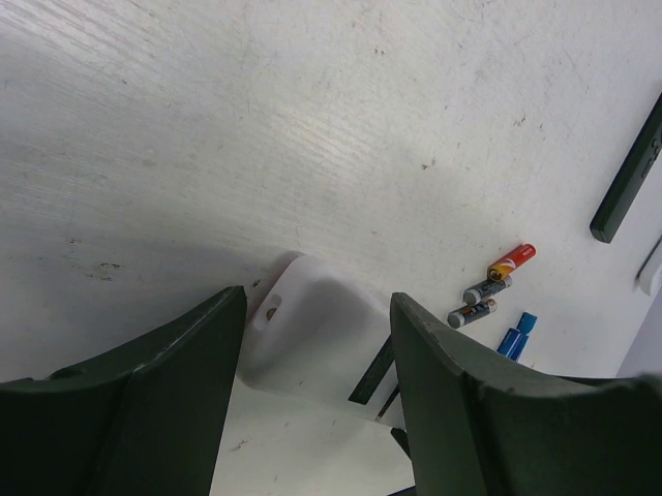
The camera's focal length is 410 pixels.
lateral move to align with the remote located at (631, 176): right 26.5 cm
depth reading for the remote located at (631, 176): 34.9 cm
